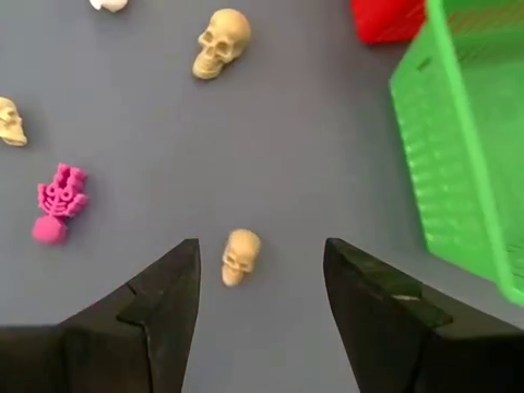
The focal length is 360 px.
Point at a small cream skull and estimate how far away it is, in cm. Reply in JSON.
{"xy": [225, 38], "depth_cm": 15.9}
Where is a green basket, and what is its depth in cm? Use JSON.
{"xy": [487, 80], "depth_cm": 18.3}
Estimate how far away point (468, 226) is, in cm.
12.7
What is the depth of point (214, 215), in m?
0.165
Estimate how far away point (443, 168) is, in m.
0.137
